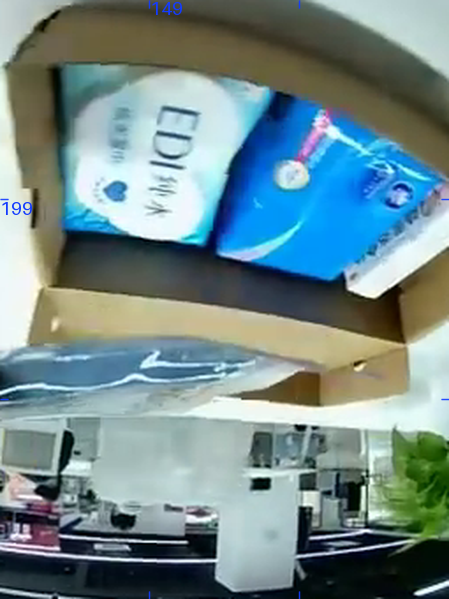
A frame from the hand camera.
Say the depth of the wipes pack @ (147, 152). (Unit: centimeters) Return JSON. {"value_cm": 17.0}
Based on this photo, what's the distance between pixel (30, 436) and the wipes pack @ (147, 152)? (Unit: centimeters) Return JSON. {"value_cm": 247.1}
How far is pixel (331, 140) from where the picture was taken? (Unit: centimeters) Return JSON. {"value_cm": 17.0}
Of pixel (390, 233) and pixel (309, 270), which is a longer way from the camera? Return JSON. {"value": "pixel (309, 270)"}
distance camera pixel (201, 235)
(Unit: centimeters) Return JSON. {"value_cm": 22.7}
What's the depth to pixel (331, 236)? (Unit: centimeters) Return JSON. {"value_cm": 23.8}
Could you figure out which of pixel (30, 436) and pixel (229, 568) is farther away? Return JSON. {"value": "pixel (229, 568)"}
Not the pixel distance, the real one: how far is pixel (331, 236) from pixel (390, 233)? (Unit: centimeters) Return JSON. {"value_cm": 4.2}
